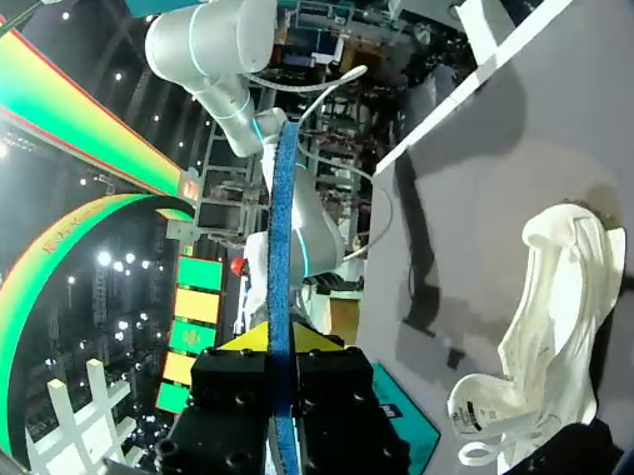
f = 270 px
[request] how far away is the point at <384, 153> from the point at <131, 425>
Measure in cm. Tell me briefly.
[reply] The point at <384, 153> lies at a distance from the point at <131, 425> of about 723.0 cm.
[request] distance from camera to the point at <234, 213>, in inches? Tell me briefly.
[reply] In this image, the depth of the point at <234, 213> is roughly 88.2 in.
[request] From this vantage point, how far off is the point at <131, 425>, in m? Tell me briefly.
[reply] The point at <131, 425> sits 3.739 m from the camera.
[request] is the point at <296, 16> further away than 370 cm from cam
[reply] no
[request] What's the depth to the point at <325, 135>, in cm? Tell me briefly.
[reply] Seen from the camera, the point at <325, 135> lies at a depth of 230.8 cm.
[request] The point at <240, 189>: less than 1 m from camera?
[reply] no
